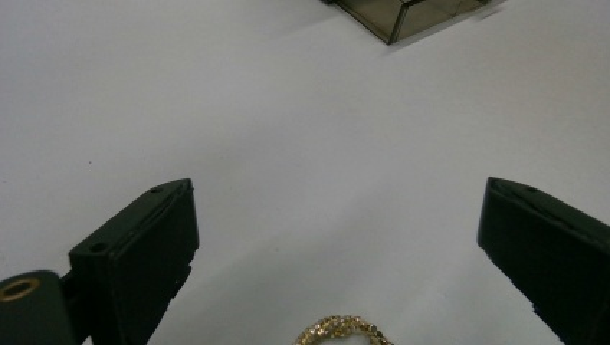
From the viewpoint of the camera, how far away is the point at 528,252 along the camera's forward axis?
0.245ft

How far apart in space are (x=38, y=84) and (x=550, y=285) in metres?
0.253

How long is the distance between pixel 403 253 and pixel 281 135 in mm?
86

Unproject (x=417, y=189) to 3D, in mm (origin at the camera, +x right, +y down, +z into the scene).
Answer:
(57, 9, 156)

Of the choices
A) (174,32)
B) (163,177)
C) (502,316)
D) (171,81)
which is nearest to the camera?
(502,316)

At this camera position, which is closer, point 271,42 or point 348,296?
point 348,296

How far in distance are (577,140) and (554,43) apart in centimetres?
11.1

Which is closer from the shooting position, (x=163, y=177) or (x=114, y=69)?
(x=163, y=177)

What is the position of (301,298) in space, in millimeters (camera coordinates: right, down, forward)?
(-1, 49, 121)

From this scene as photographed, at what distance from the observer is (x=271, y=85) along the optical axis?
7.66 inches

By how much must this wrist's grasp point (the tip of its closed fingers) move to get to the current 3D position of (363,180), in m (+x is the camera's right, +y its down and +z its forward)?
(0.019, -0.002, 0.044)

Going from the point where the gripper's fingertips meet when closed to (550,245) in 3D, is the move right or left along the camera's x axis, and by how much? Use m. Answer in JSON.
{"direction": "right", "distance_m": 0.044}

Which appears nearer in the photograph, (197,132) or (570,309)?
(570,309)

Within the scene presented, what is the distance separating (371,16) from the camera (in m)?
0.235

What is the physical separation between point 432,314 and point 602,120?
18.1 centimetres

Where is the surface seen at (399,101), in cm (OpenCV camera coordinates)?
(6.0, -4.4, 19.4)

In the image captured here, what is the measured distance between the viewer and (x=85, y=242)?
60 mm

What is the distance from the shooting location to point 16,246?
0.126 m

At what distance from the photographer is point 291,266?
0.129 m

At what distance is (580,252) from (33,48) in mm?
288

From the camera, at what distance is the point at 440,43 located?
0.774 feet

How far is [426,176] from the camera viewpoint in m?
0.161

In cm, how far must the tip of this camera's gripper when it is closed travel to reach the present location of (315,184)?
4.1

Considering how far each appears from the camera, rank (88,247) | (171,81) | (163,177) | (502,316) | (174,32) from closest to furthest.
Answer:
1. (88,247)
2. (502,316)
3. (163,177)
4. (171,81)
5. (174,32)

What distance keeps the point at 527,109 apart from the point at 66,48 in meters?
0.302

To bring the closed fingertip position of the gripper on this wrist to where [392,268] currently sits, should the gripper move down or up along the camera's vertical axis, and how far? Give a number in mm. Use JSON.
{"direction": "down", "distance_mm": 34}

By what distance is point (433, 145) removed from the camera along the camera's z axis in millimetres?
173
